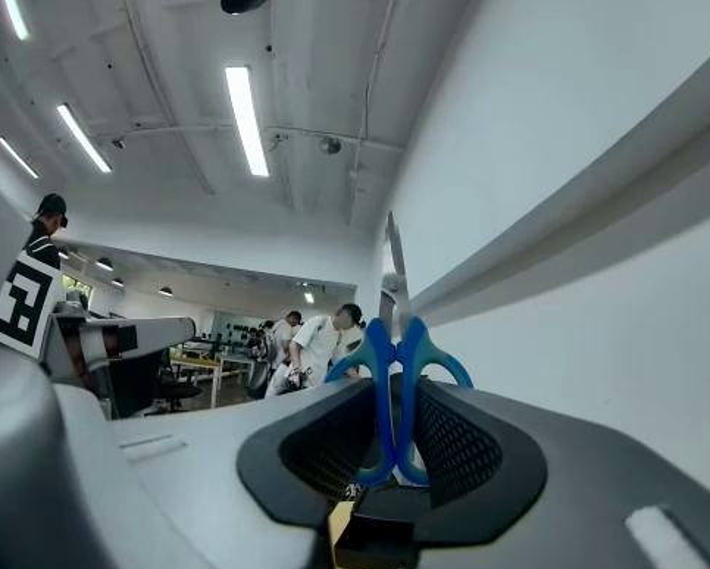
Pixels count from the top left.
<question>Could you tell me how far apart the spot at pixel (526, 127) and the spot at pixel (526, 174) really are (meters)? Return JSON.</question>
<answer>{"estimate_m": 0.145}</answer>
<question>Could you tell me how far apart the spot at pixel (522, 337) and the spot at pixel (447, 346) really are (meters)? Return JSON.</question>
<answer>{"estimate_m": 0.509}</answer>
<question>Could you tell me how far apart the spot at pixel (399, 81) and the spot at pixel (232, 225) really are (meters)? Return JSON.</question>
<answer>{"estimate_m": 2.976}</answer>
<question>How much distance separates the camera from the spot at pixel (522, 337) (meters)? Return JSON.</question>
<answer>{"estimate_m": 0.553}</answer>
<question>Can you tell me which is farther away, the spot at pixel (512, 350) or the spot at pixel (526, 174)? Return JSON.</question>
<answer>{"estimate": "spot at pixel (512, 350)"}</answer>
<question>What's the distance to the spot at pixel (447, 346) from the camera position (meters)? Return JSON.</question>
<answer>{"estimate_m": 1.038}</answer>
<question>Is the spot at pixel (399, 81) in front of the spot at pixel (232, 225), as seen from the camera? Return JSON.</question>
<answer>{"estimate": true}</answer>
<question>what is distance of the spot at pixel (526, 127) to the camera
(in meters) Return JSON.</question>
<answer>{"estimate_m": 0.389}</answer>
